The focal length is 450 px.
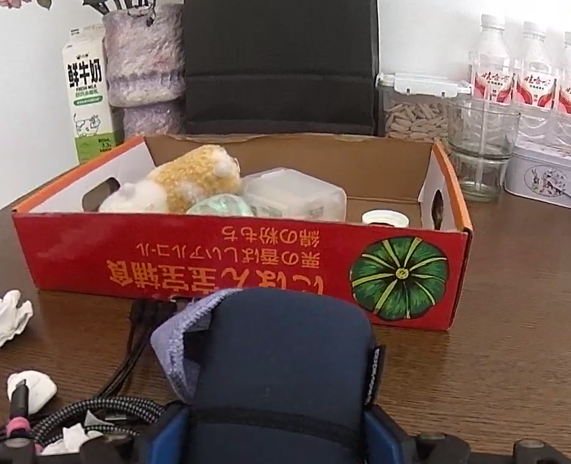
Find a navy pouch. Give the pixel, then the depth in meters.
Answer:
[284, 386], 0.127 meters

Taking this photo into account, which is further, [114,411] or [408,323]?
[408,323]

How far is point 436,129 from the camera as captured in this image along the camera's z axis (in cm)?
53.8

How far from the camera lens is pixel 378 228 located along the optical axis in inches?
9.90

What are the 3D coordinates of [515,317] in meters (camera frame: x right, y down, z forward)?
(0.162, 0.055, 0.288)

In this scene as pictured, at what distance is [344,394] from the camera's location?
12.9 centimetres

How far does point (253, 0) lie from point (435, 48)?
260 millimetres

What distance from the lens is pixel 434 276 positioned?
25.7cm

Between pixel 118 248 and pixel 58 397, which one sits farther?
pixel 118 248

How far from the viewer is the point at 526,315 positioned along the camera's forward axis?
11.39 inches

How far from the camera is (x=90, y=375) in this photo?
0.799ft

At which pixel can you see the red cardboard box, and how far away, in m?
(214,264), 0.285 m

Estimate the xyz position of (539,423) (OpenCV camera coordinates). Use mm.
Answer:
(137, 96, 199)

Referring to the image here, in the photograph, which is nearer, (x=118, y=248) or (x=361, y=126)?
(x=118, y=248)

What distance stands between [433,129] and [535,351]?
350 millimetres

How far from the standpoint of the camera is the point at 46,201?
0.34 m

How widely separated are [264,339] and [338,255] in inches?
5.07

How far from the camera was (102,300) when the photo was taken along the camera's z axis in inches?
12.50

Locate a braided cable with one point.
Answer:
(95, 405)

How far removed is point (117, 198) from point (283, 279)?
0.17 meters

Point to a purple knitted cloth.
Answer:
(180, 337)
